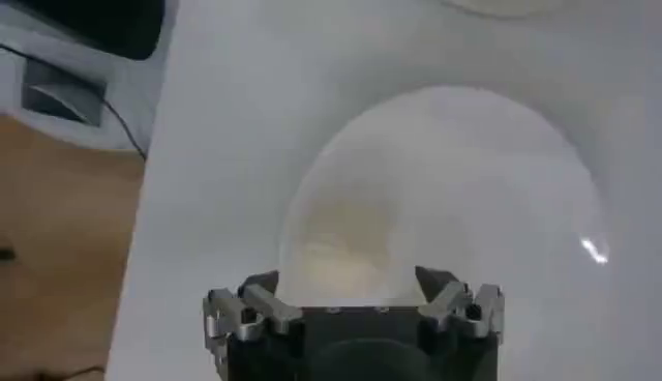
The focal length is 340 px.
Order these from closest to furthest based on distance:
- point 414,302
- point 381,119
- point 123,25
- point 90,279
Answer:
point 381,119, point 414,302, point 123,25, point 90,279

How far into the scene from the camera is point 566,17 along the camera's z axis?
1.105 feet

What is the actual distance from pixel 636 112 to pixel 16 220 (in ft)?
4.662

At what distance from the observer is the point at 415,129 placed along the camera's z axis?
0.300 metres

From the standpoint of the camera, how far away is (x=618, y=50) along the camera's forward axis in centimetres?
34.4

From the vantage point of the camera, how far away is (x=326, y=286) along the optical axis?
0.301 metres

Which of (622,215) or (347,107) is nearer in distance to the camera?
(347,107)

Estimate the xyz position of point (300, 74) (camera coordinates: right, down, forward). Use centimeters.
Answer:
(-3.0, -11.0, 30.5)

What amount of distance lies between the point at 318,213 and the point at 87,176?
1027mm

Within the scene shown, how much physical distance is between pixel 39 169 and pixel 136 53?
0.567 meters

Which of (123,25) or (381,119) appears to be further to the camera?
(123,25)

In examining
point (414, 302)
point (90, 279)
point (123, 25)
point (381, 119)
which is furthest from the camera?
point (90, 279)

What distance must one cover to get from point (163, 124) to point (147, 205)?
0.235 feet

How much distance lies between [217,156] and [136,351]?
7.26 inches

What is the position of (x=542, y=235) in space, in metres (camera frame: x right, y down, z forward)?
(0.206, 0.039, 0.330)

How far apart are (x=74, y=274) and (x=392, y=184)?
1120 mm

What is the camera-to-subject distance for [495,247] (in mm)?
327

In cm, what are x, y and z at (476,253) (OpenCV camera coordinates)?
(13.8, 5.6, 32.5)

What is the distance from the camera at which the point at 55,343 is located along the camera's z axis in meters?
1.006

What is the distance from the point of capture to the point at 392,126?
0.294 meters

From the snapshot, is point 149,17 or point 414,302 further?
point 149,17

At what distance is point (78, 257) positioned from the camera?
1.009m

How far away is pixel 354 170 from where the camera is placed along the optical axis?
295 millimetres
